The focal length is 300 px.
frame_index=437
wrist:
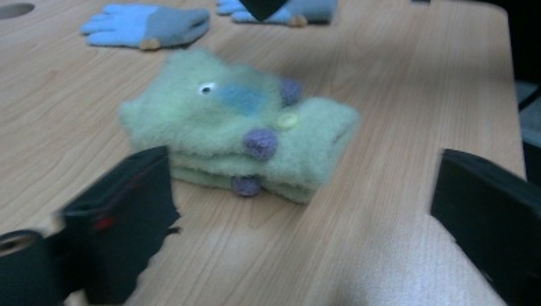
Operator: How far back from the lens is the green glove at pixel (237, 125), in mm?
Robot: 146
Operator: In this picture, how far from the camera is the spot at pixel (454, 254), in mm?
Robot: 137
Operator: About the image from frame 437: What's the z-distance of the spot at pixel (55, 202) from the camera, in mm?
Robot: 161
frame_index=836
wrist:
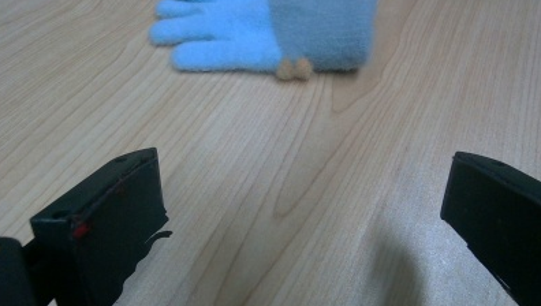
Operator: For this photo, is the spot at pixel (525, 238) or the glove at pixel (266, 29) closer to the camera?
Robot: spot at pixel (525, 238)
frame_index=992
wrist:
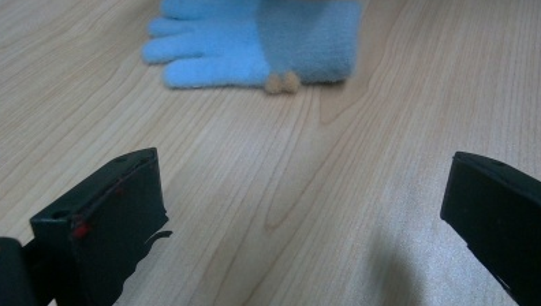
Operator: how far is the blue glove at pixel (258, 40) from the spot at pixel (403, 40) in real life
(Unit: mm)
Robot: 88
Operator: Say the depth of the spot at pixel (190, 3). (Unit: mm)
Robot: 191
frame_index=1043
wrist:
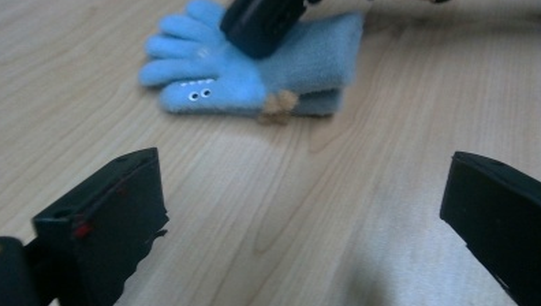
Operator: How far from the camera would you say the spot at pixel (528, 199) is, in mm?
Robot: 61
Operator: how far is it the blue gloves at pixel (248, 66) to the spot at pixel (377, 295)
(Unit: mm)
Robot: 131
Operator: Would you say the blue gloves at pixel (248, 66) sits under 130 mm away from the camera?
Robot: No.
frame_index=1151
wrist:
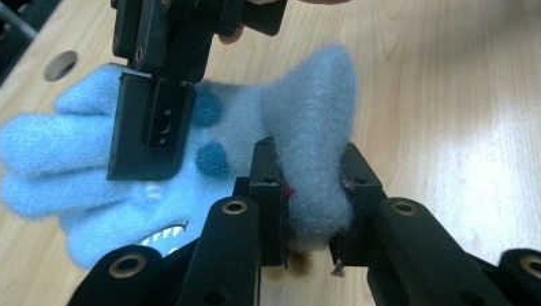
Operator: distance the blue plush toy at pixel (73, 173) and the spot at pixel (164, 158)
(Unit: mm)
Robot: 34
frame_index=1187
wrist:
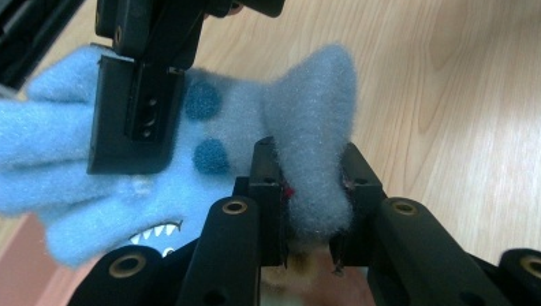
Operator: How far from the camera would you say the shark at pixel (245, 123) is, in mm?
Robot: 105
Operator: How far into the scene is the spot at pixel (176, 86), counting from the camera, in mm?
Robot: 97
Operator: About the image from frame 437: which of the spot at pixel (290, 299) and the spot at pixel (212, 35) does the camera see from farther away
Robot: spot at pixel (212, 35)
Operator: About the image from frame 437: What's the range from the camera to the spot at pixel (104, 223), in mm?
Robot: 61
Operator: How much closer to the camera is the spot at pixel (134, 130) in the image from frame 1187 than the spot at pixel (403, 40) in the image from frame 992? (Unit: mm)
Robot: 78
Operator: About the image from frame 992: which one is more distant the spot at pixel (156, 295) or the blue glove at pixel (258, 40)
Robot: blue glove at pixel (258, 40)
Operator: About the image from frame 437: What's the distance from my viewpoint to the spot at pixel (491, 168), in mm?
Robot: 75
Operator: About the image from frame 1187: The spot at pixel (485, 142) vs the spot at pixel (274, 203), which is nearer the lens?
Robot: spot at pixel (274, 203)
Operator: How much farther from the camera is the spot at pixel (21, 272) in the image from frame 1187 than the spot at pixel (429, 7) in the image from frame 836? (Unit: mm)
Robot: 53
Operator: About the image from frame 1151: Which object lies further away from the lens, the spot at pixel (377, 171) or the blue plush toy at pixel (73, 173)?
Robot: spot at pixel (377, 171)
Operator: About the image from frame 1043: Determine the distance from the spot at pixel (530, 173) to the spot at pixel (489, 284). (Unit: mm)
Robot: 67
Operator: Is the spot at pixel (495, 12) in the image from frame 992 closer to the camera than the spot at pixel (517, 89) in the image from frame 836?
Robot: No.
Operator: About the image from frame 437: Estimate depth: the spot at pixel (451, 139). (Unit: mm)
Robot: 189
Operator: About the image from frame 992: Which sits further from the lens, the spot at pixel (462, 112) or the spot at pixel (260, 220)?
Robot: spot at pixel (462, 112)
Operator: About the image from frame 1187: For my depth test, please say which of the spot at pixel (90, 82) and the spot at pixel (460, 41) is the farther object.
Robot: spot at pixel (460, 41)
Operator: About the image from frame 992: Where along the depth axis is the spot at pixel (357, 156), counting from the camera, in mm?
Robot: 135
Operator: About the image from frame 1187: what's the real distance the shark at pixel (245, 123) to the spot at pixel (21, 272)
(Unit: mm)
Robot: 252
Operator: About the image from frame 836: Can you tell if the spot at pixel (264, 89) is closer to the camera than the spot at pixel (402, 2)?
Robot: Yes.
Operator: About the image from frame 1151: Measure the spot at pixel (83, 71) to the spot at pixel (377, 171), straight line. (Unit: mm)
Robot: 352
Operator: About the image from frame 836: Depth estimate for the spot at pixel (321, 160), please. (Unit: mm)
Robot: 129
